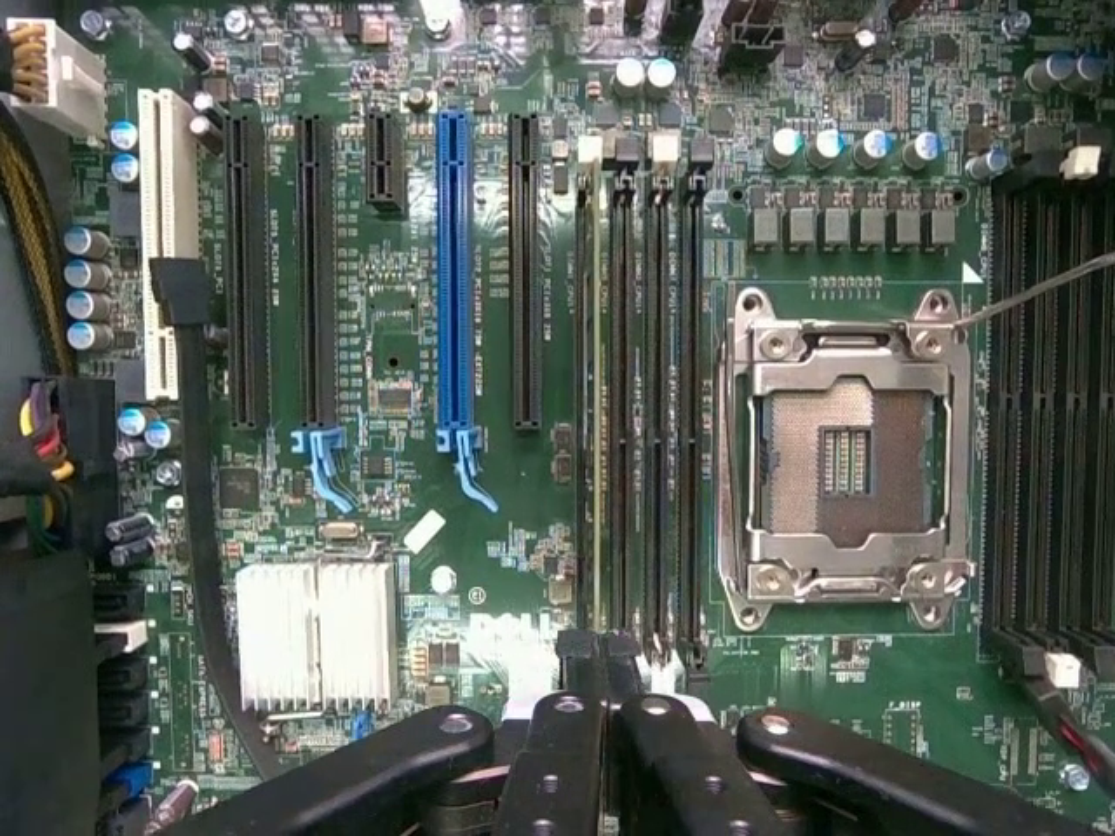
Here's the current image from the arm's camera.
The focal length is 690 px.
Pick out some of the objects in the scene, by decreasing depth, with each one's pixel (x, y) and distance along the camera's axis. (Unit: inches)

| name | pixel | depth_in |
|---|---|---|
| green computer motherboard | [509, 253] | 8.0 |
| black expansion slot | [248, 235] | 7.8 |
| silver cylindrical capacitor | [1046, 74] | 7.8 |
| silver cylindrical capacitor | [993, 162] | 7.7 |
| silver cylindrical capacitor | [81, 305] | 7.7 |
| silver cylindrical capacitor | [82, 337] | 7.7 |
| silver cylindrical capacitor | [79, 274] | 7.7 |
| silver cylindrical capacitor | [824, 148] | 7.7 |
| black expansion slot | [523, 131] | 7.7 |
| silver cylindrical capacitor | [920, 150] | 7.7 |
| silver cylindrical capacitor | [784, 143] | 7.7 |
| silver cylindrical capacitor | [79, 241] | 7.7 |
| silver cylindrical capacitor | [873, 147] | 7.7 |
| silver cylindrical capacitor | [629, 74] | 7.7 |
| silver cylindrical capacitor | [661, 77] | 7.7 |
| blue expansion slot | [457, 434] | 7.6 |
| black expansion slot | [314, 134] | 7.6 |
| black expansion slot | [384, 138] | 7.6 |
| white expansion slot | [168, 150] | 7.4 |
| black flat cable | [182, 288] | 7.2 |

